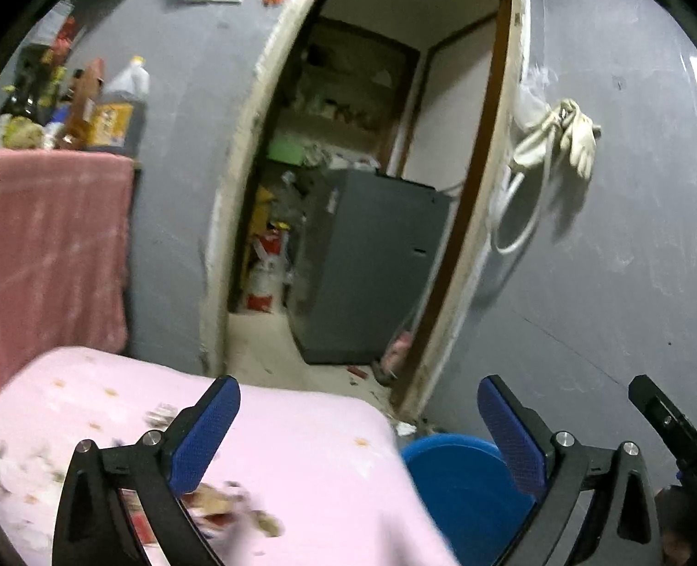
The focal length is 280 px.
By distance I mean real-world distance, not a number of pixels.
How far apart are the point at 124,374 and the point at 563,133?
3.317 ft

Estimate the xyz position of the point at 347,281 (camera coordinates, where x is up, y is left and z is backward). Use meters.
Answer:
(0.005, 0.005, -1.122)

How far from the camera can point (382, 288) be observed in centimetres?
118.5

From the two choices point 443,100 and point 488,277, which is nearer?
point 488,277

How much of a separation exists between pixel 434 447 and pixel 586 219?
684mm

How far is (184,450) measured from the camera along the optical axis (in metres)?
0.06

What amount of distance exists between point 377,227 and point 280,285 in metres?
0.77

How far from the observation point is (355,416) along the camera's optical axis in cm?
29.9

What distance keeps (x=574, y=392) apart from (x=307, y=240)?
1.25m

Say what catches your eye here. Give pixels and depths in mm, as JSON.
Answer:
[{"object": "doorway", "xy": [354, 217], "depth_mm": 1042}]

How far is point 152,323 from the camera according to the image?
1.971ft

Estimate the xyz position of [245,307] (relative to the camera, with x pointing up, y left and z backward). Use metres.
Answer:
(-0.136, 0.602, -1.561)

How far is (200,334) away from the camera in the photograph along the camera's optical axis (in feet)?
2.16

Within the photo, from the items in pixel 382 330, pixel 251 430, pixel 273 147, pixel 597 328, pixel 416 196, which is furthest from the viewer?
pixel 273 147

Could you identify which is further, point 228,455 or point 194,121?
point 194,121

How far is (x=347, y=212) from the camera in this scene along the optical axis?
1.02m

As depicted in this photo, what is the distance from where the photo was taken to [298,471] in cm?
20.5

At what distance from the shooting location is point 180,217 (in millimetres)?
553
